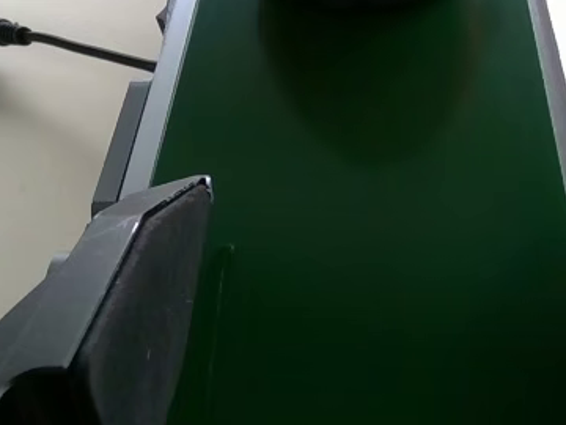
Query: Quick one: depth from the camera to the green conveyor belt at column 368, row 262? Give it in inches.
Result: Roughly 4.2 in.
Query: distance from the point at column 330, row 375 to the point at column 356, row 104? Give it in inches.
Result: That's roughly 2.1 in.
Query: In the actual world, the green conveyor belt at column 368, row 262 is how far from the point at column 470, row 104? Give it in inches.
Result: I'd say 1.5 in.
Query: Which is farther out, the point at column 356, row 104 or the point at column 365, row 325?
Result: The point at column 356, row 104, it's more distant.
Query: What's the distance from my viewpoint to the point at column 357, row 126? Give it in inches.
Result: Looks like 4.7 in.
